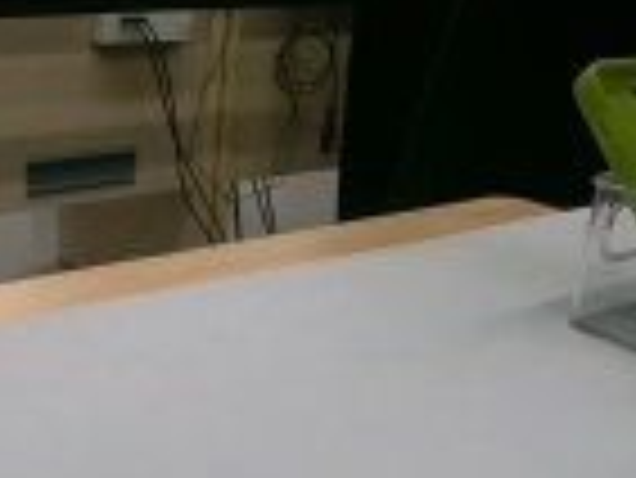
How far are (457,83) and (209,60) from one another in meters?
0.418

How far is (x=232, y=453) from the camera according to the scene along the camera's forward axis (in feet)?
1.164

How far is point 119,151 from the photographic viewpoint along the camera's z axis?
165.7 cm

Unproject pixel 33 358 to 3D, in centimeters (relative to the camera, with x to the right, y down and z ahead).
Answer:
(-12.3, 5.1, 41.1)

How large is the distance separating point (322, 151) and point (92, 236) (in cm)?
54.9

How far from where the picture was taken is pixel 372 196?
172.7 centimetres

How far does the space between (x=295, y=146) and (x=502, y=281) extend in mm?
1347

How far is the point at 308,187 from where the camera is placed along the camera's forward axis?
1.937 metres

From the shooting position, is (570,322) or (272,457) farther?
(570,322)

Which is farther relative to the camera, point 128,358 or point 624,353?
point 624,353

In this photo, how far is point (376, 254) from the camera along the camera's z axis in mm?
591

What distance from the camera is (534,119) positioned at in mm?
1463

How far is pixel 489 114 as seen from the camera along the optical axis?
1525mm

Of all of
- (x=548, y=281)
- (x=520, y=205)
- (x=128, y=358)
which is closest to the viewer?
(x=128, y=358)

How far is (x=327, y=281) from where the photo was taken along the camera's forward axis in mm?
538

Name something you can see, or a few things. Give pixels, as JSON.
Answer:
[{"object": "clear stand", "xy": [633, 268]}]

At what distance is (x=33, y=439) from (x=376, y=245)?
0.361 m

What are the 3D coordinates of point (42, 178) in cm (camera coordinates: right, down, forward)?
(-45.0, -10.4, 157.9)
